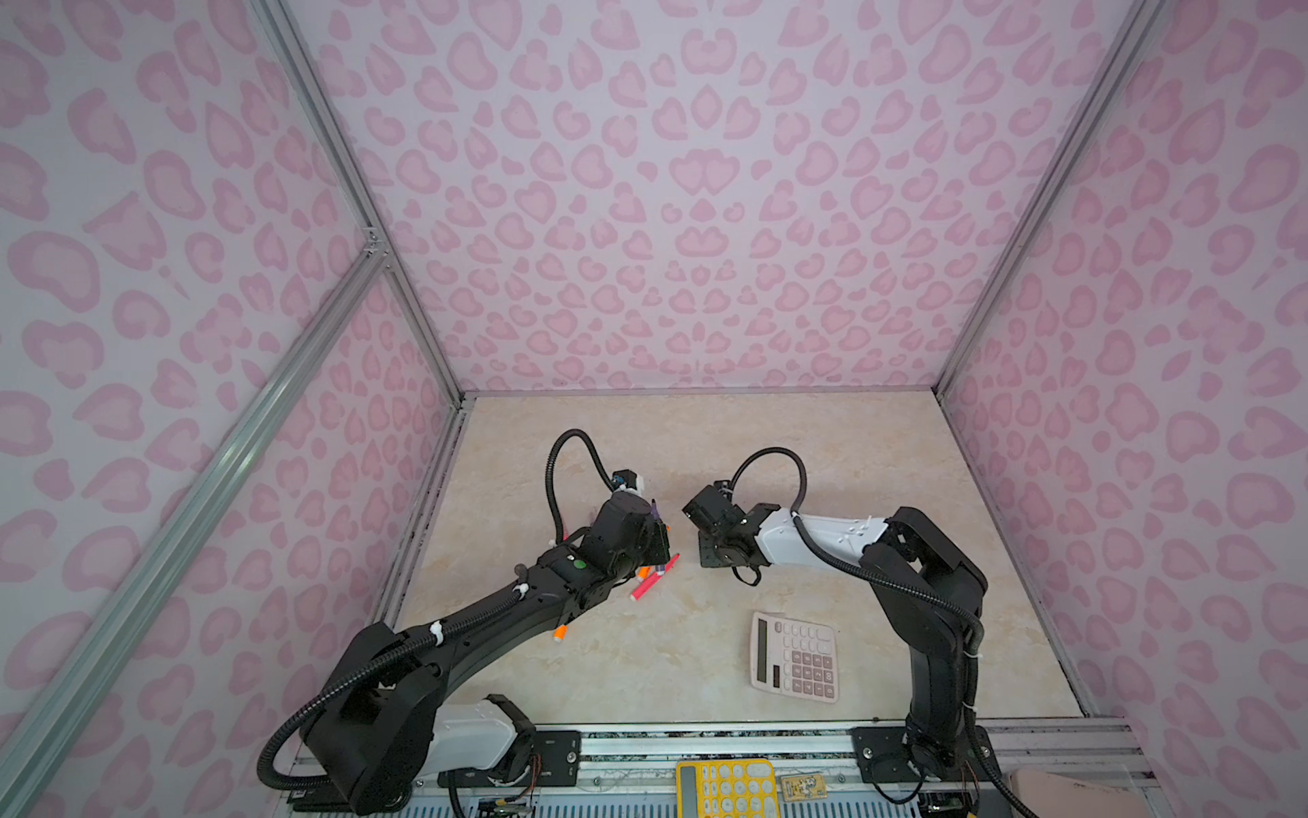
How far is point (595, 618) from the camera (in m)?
0.89
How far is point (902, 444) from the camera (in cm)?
113.7
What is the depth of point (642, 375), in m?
1.23
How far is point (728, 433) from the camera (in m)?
1.17
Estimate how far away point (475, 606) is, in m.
0.52
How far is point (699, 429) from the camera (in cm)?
116.4
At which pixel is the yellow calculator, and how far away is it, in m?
(729, 785), 0.714 m
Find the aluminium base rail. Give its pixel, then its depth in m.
(722, 771), 0.723 m
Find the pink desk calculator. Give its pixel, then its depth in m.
(791, 656), 0.823 m
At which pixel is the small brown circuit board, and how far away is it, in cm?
(794, 786), 71.5 cm
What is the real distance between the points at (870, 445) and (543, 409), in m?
0.76
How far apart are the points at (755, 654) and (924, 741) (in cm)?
25.0
